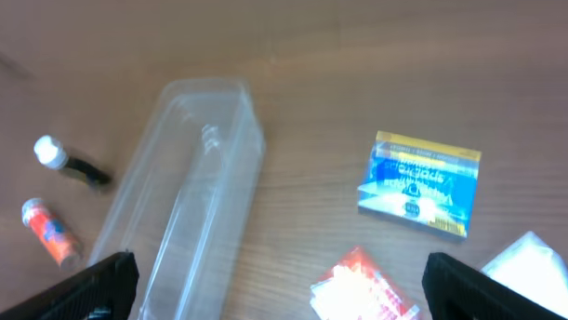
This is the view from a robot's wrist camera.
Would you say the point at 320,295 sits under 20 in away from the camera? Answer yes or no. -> yes
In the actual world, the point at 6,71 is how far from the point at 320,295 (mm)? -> about 1005 mm
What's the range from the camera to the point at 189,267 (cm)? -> about 39.2 cm
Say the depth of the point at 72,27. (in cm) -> about 61.5 cm
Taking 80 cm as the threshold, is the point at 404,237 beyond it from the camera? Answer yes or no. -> no
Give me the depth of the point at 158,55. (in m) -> about 0.636 m
